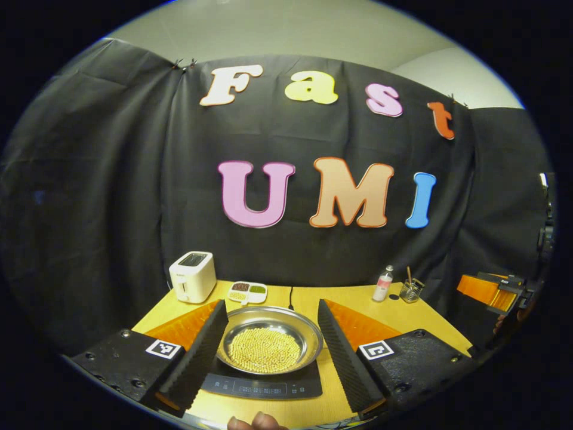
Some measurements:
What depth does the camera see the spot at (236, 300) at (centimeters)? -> 62.7 cm.
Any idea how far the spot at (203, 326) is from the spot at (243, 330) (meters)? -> 0.424 m.
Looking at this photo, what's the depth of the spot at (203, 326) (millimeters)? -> 91 mm.
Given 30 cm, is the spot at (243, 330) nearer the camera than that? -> No.
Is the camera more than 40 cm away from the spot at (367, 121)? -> Yes.
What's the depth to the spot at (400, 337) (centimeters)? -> 6.3 cm.
